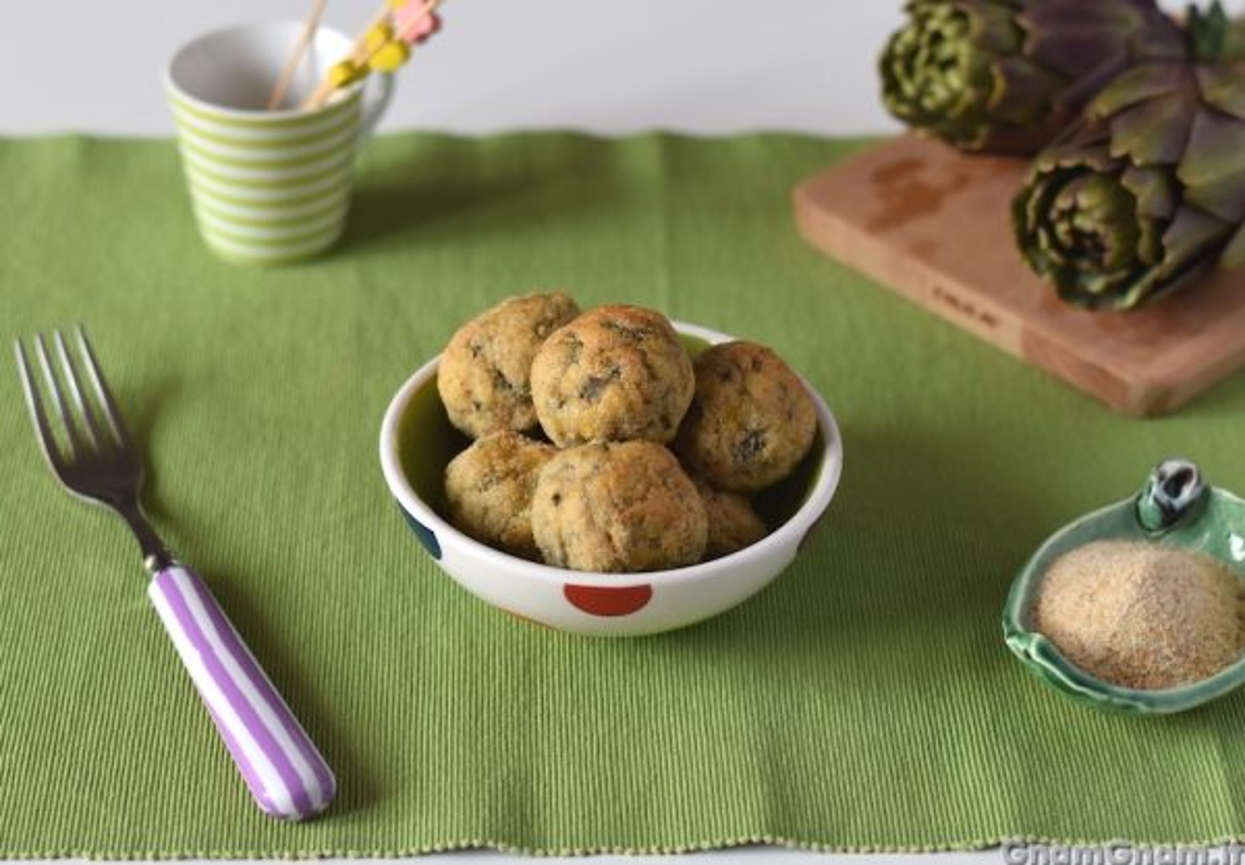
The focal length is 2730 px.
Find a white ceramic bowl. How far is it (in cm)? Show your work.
Location: (596, 592)
Endpoints: (401, 505), (795, 554)
Apparent span = √((795 − 401)² + (554 − 505)²) = 397 px
True span ≈ 9.2 cm
Depth = focal length × true span / apparent span = 2730 × 9.2 / 397 = 63.3 cm
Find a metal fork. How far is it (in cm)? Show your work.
Location: (171, 583)
Endpoints: (34, 343), (308, 816)
Apparent span = √((308 − 34)² + (816 − 343)²) = 547 px
True span ≈ 13.1 cm
Depth = focal length × true span / apparent span = 2730 × 13.1 / 547 = 65.4 cm
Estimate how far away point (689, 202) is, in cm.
85.7
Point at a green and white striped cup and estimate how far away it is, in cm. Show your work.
Location: (266, 148)
Endpoints: (250, 25), (285, 260)
Apparent span = √((285 − 250)² + (260 − 25)²) = 238 px
True span ≈ 7.0 cm
Depth = focal length × true span / apparent span = 2730 × 7.0 / 238 = 80.3 cm
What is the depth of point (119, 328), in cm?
78.5
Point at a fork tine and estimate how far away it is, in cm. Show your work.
Location: (36, 409)
Endpoints: (15, 341), (57, 471)
Apparent span = √((57 − 15)² + (471 − 341)²) = 137 px
True span ≈ 3.7 cm
Depth = focal length × true span / apparent span = 2730 × 3.7 / 137 = 73.7 cm
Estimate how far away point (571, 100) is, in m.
0.928
